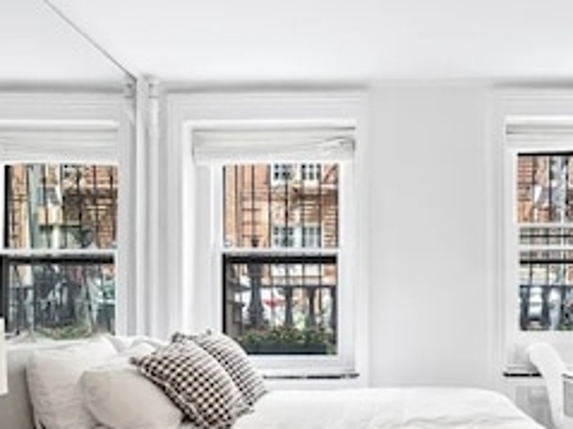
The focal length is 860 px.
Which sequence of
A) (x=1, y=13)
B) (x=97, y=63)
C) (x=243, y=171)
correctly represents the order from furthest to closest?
(x=243, y=171) > (x=97, y=63) > (x=1, y=13)

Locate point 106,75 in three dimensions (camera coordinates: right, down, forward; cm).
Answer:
(-93, -71, 476)

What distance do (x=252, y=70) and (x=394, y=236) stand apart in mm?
1280

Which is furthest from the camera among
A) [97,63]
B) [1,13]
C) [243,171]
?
[243,171]

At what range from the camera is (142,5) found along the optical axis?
4.19 metres

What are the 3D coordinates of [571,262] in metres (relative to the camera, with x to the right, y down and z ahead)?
(1.82, 0.30, 5.36)

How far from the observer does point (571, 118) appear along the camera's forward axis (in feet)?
17.5

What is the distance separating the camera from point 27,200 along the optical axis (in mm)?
3796

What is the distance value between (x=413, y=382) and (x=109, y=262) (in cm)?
197

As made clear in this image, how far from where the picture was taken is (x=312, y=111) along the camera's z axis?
5.42 metres

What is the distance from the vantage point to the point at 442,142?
17.5ft

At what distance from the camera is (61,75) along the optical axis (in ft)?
13.7

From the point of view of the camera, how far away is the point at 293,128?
18.1ft

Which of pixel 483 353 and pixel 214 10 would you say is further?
pixel 483 353

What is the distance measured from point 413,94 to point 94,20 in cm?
198

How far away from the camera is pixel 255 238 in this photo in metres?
5.57

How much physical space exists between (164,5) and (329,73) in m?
1.29

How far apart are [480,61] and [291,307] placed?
1890 mm

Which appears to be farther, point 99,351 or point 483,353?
point 483,353

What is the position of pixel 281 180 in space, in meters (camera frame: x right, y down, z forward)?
(-0.02, -0.20, 5.60)

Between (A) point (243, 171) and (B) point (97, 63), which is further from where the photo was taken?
(A) point (243, 171)

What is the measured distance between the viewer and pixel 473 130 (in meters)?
5.33

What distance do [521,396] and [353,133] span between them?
1.94m
